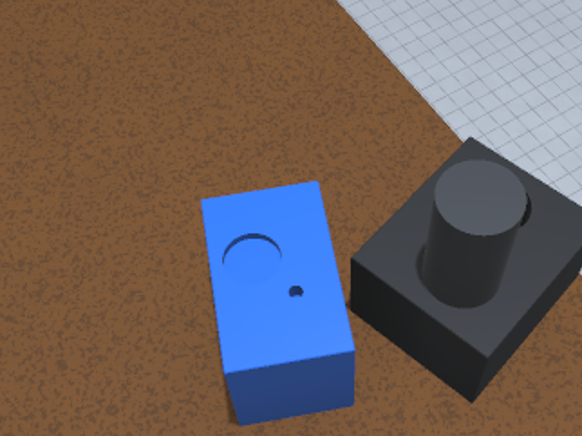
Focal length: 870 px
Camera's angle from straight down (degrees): 33
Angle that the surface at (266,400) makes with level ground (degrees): 90
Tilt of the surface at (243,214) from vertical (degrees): 90
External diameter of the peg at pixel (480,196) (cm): 4
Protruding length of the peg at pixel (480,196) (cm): 6
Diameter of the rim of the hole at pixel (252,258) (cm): 3
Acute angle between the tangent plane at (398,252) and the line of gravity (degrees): 90
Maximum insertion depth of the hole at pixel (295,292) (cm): 1
